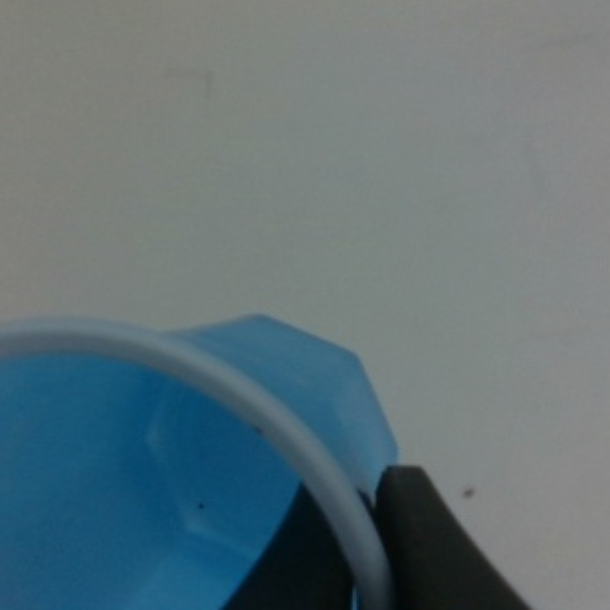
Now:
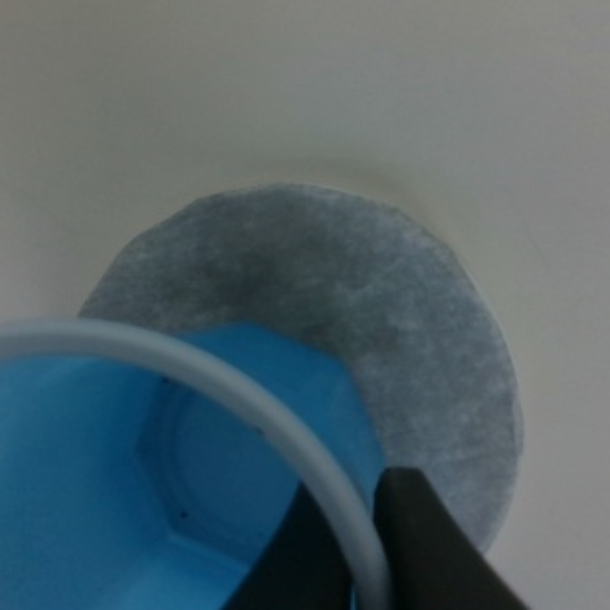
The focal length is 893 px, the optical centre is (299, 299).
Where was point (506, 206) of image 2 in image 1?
hidden
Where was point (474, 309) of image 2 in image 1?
hidden
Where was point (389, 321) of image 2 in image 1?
hidden
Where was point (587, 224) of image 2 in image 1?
hidden
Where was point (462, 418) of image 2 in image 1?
hidden
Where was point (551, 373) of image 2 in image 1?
hidden
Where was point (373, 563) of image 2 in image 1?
on the gripper
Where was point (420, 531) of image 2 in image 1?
on the gripper
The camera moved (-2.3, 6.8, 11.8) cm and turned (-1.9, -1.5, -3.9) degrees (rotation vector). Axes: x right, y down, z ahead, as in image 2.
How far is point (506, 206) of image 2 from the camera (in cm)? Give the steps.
Same point in image 1: hidden, so can't triangulate
Estimated depth ≈ 15.8 cm
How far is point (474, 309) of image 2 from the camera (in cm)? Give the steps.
Same point in image 1: hidden, so can't triangulate
Estimated depth ≈ 15.7 cm
